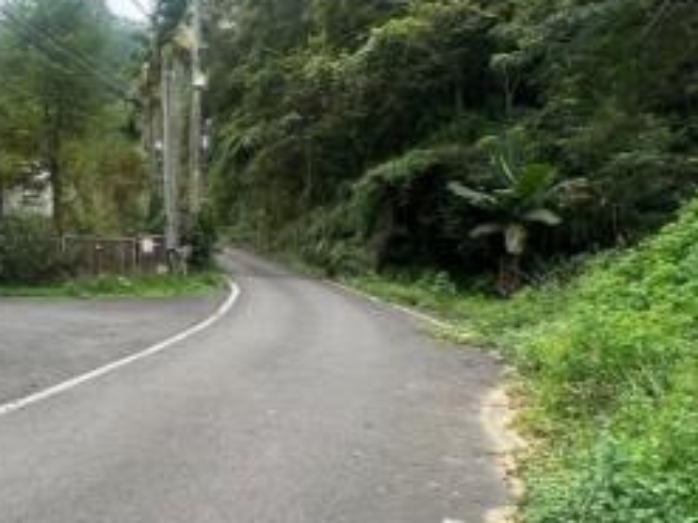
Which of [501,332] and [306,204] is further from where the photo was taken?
[306,204]

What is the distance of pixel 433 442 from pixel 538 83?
72.2 feet

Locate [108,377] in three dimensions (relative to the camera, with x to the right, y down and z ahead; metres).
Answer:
(-2.65, 1.28, 8.48)

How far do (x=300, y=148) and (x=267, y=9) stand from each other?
7.71 m

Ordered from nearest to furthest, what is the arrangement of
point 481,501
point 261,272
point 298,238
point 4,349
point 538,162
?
point 481,501, point 4,349, point 538,162, point 261,272, point 298,238

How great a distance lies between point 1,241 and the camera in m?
20.4

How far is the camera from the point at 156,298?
20.7 metres

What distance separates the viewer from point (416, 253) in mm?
28897

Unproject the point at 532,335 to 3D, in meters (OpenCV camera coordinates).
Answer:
(2.43, 1.05, 11.68)

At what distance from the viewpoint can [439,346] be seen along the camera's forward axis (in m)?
13.3

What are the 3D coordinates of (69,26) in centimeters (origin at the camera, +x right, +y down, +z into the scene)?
(-907, -758, 2533)

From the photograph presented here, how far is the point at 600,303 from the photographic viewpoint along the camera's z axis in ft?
33.4

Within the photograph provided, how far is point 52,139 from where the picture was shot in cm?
2564

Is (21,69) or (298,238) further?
(298,238)

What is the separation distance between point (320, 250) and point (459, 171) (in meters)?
10.7

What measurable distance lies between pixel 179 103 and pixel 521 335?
23.2 m

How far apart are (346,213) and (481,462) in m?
28.3

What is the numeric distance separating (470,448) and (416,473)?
1.01 metres

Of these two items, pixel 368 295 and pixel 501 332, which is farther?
pixel 368 295

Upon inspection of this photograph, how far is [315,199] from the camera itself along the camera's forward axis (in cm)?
4130

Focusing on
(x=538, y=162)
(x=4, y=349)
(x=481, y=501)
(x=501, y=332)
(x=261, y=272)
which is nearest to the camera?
(x=481, y=501)

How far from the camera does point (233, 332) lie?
13.6 m

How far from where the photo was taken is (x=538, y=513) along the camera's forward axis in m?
4.67
